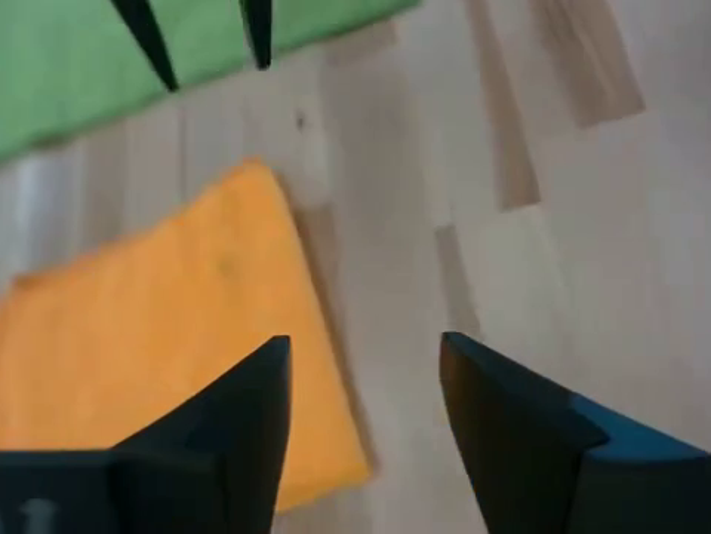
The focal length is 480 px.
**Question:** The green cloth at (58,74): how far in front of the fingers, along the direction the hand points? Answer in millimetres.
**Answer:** About 270 mm.

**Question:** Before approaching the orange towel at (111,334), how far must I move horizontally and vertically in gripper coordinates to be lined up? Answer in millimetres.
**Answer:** Left by 120 mm, down by 63 mm.

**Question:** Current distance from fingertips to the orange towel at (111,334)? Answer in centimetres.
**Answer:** About 18.9 cm.

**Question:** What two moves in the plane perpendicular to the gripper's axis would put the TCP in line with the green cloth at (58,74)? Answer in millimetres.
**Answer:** Left by 197 mm, up by 72 mm.

